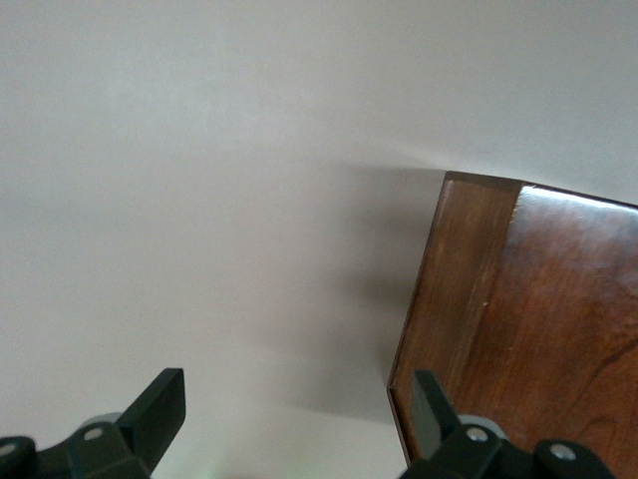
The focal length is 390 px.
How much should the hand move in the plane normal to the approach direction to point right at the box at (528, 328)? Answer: It's 20.3 cm right and 3.4 cm down.
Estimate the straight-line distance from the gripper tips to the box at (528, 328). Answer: 28.1 cm in a straight line.
